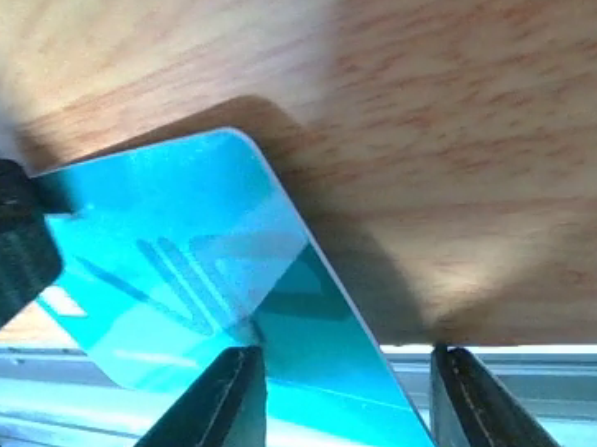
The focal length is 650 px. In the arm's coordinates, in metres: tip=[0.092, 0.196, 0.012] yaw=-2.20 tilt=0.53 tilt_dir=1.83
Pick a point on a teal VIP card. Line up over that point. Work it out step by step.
Teal VIP card: at (191, 255)
Where the gripper would land: (346, 380)
Gap right in the image: about -0.024 m
Gap up in the image: about 0.017 m
Image right, in the arm's axes = (cos(yaw), sin(yaw)) = (cos(-2.20), sin(-2.20)) = (-0.589, -0.808)
Image up, in the arm's axes = (-sin(yaw), cos(yaw)) = (0.808, -0.589)
Move = gap right * image right + gap up * image up = -0.024 * (-0.589, -0.808) + 0.017 * (0.808, -0.589) = (0.028, 0.009) m
New position = tip + move = (0.092, 0.196) + (0.028, 0.009) = (0.120, 0.205) m
Length of the move = sqrt(0.028^2 + 0.009^2) = 0.029 m
Lined up already (within 0.02 m)? 0.029 >= 0.02, so no
